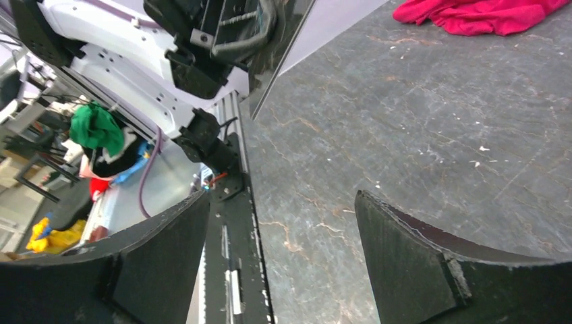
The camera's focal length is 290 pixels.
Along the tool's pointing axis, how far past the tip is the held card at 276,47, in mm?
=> 91 mm
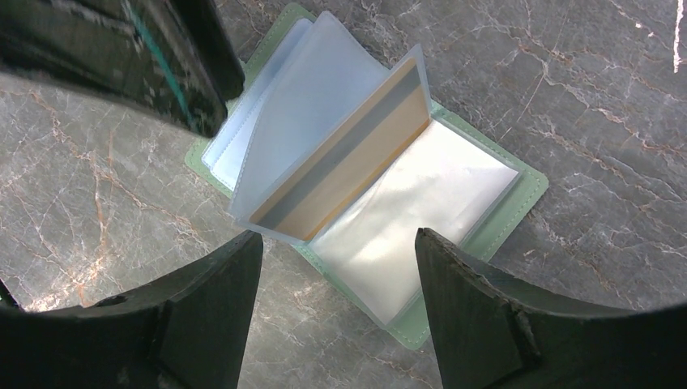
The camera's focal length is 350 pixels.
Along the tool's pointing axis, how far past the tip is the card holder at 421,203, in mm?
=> 22 mm
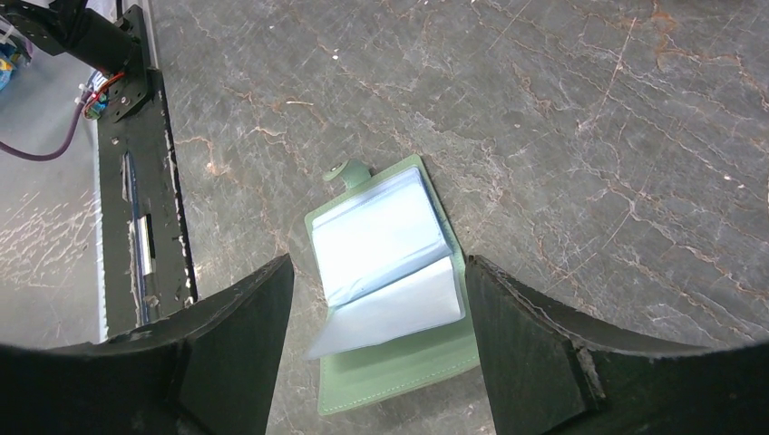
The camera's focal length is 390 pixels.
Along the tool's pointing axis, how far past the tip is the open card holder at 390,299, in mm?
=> 37 mm
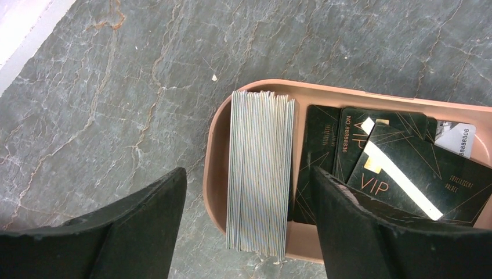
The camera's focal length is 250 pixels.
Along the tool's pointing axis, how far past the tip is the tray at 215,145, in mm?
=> 14 mm
